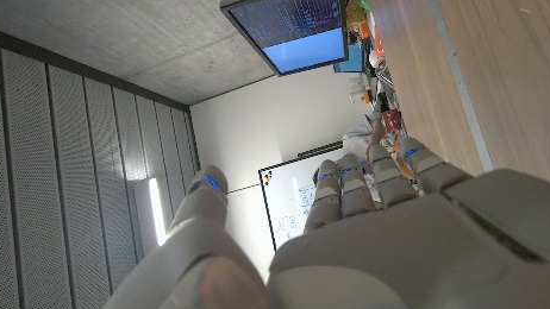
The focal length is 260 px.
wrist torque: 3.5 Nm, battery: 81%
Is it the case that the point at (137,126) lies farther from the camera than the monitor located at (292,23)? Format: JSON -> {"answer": true}
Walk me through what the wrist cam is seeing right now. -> The view is tilted, with a grey robot hand with blue bands on its fingers in the foreground. A wooden surface with a pile of colorful clutter and a screen runs along the right side. Behind the hand there's a whiteboard with writing on it, a concrete ceiling and grey perforated wall panels.
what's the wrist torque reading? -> Wrist torque is 3.5 Nm.
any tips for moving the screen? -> Hold it by the frame, don't press the display.
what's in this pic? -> A robot hand beside a cluttered wooden surface in a room with a screen and a whiteboard.
